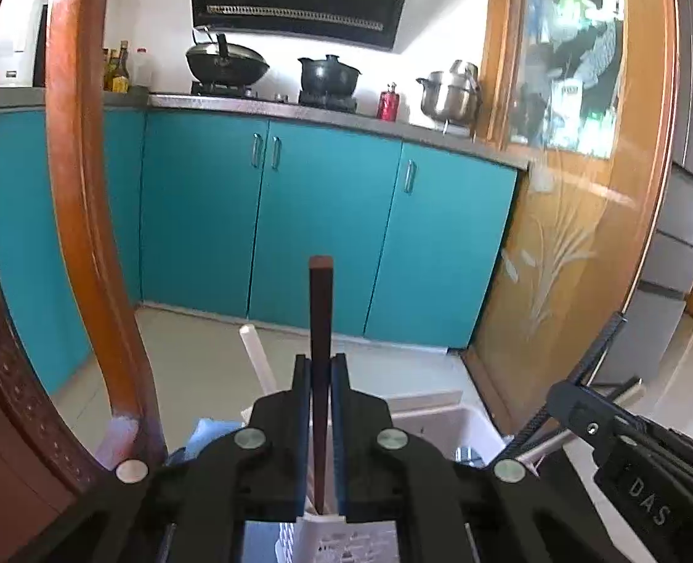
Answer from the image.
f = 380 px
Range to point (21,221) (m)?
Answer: 0.555 m
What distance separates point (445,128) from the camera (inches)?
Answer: 59.0 in
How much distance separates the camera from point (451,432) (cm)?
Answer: 25.7 cm
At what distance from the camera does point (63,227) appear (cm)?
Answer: 19.0 cm
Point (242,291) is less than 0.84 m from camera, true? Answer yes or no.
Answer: no
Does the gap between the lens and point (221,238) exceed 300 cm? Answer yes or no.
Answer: no
